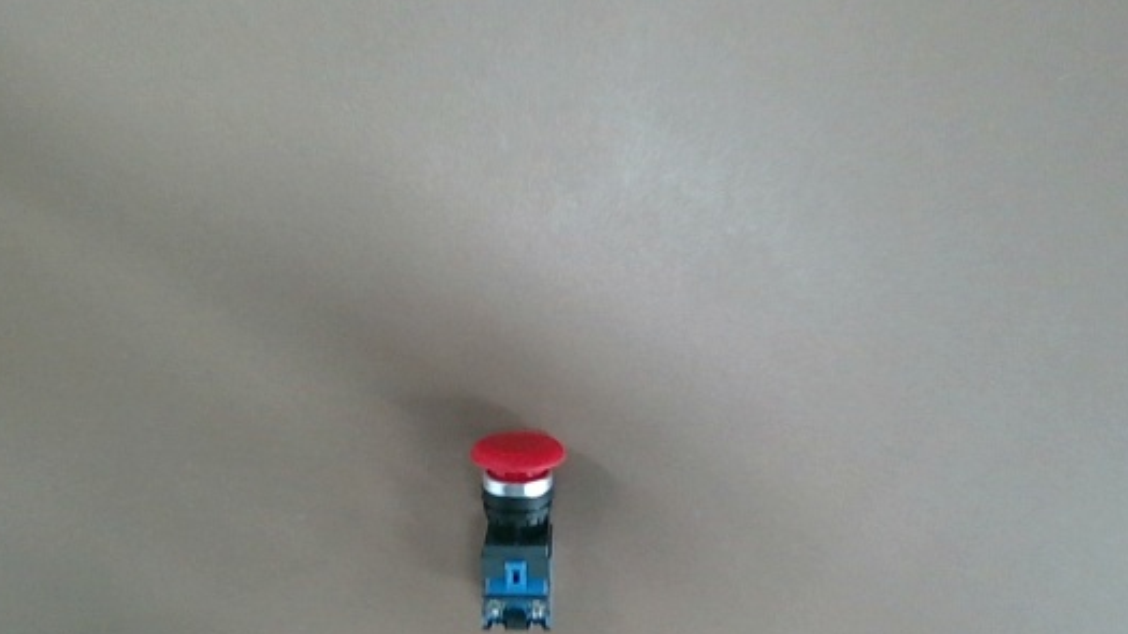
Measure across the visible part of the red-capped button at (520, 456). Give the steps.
True size ≈ 3.7 cm
Endpoints: (471, 456), (564, 456)
Size in pixels = 564 - 471 = 93 px
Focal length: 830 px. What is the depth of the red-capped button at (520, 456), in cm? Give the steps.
Depth = focal length * true size / size in pixels = 830 * 3.7 / 93 = 33.0 cm
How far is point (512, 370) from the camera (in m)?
0.356
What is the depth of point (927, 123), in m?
0.335
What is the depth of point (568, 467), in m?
0.364
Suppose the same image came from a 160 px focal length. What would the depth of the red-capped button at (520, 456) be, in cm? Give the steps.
Depth = focal length * true size / size in pixels = 160 * 3.7 / 93 = 6.4 cm
